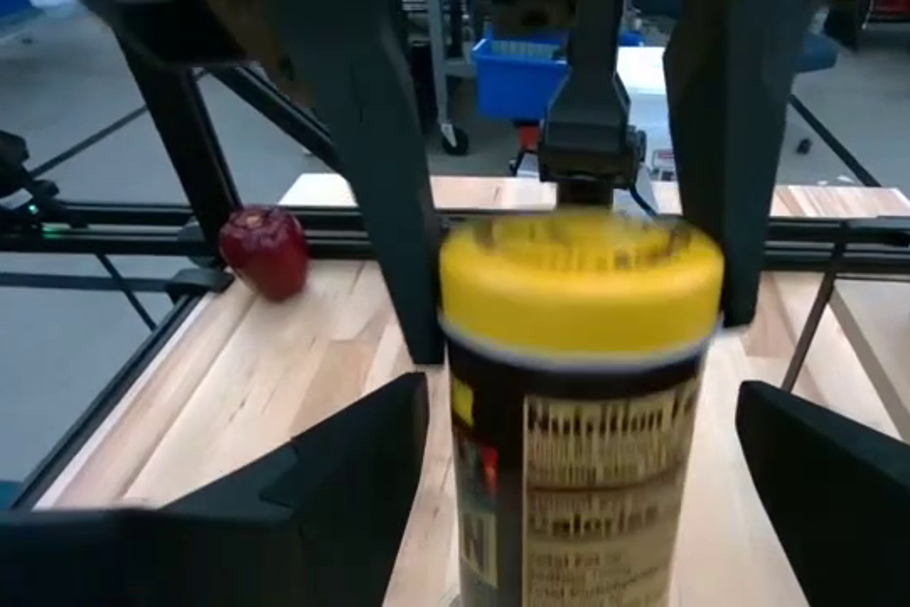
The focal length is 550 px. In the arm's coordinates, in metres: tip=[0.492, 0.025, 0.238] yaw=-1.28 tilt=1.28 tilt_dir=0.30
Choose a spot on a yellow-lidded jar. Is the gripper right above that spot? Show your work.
Yellow-lidded jar: pixel (583, 287)
Spot straight below the gripper: (588, 400)
Offset right in the image ≈ -0.004 m
Offset up in the image ≈ -0.012 m, ignoring height (the point only appears above the landing spot because of the viewpoint)
Image right, in the arm's axes = (cos(yaw), sin(yaw)) = (cos(-1.28), sin(-1.28)) = (0.287, -0.958)
Image up, in the arm's axes = (-sin(yaw), cos(yaw)) = (0.958, 0.287)
Move = offset right × image right + offset up × image up = -0.004 × (0.287, -0.958) + (-0.012) × (0.958, 0.287) = (-0.013, 0.000) m
New position = tip + move = (0.492, 0.025) + (-0.013, 0.000) = (0.479, 0.025) m
Length of the move = √((-0.013)² + 0.000²) = 0.013 m
Lined up (within 0.02 m)? 0.013 < 0.02, so yes
